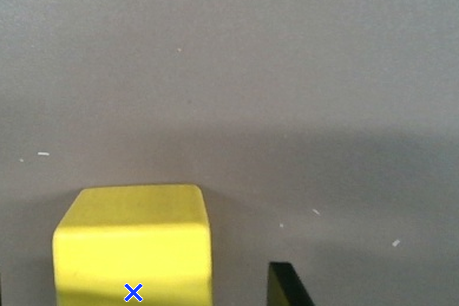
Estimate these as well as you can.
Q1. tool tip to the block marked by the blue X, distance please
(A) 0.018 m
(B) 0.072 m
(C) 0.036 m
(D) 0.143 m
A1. (A) 0.018 m

